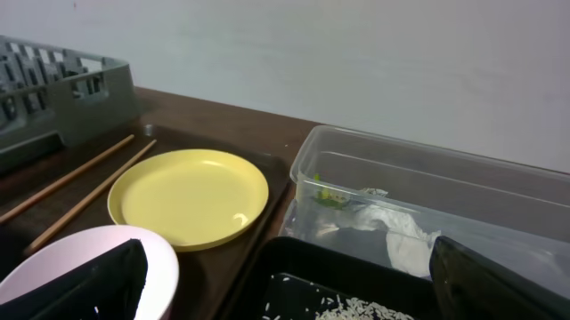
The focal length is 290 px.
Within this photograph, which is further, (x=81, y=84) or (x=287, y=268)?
(x=81, y=84)

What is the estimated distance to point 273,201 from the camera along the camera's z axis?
0.371 metres

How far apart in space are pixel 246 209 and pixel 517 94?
0.506m

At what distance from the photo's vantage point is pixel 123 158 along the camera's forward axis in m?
0.427

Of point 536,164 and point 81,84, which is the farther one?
point 536,164

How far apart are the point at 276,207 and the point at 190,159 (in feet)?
0.498

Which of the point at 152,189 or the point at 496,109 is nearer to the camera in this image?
the point at 152,189

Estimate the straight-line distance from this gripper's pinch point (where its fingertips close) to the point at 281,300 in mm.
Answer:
189

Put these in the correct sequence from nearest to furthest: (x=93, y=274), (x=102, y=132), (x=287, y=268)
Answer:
(x=93, y=274), (x=287, y=268), (x=102, y=132)

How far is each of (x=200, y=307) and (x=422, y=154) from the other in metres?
0.280

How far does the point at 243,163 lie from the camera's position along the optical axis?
16.27 inches

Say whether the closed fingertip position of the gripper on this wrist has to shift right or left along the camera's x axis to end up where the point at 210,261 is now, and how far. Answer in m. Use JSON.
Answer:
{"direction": "left", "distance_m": 0.071}

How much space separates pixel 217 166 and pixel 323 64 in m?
0.301

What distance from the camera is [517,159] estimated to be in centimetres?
54.3

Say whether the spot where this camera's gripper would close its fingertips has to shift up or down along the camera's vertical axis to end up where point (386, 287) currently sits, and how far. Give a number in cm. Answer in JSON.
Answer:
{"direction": "down", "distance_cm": 7.9}

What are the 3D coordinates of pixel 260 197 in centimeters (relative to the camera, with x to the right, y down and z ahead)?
(-2.7, 4.9, 36.3)

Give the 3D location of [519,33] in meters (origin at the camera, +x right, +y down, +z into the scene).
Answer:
(0.381, -0.202, 0.459)

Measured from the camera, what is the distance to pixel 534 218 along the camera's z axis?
327 mm

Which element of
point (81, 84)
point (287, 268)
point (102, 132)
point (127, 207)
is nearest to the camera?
point (287, 268)

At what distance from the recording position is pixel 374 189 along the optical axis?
358 mm

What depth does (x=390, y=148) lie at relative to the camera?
33.8 centimetres

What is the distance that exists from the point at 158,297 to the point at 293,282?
0.393ft

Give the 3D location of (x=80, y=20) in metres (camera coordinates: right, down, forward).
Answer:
(-0.477, -0.326, 0.675)

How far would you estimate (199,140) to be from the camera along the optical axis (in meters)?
0.489

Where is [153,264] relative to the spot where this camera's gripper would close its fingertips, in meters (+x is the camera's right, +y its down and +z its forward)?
(-0.107, 0.053, 0.145)

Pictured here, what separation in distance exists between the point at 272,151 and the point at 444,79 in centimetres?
33.8

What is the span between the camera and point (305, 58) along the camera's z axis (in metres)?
0.572
